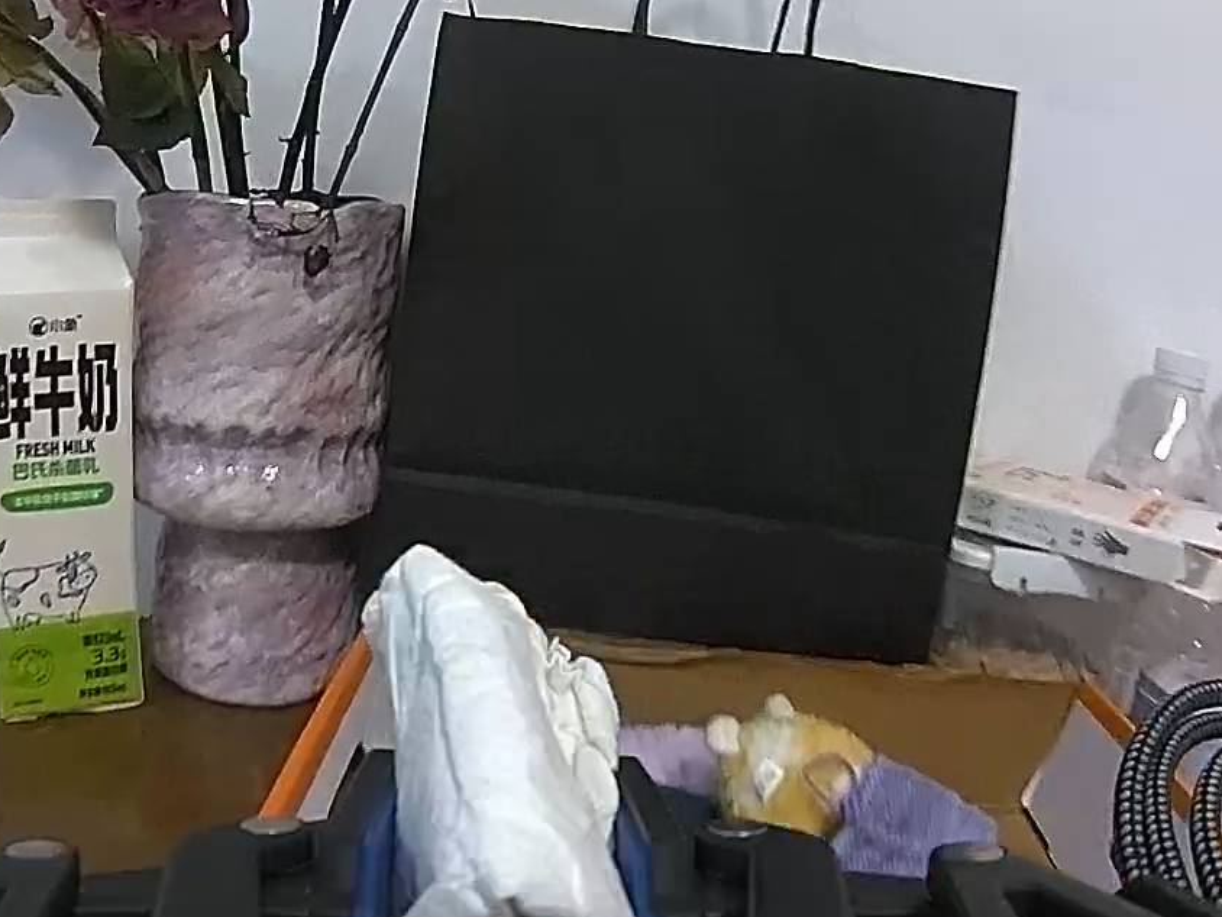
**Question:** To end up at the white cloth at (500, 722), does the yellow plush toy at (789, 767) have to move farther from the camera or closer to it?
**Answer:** closer

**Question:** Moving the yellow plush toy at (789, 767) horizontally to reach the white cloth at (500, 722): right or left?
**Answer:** left

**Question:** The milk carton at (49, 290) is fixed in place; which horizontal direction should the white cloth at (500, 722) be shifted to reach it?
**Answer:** left

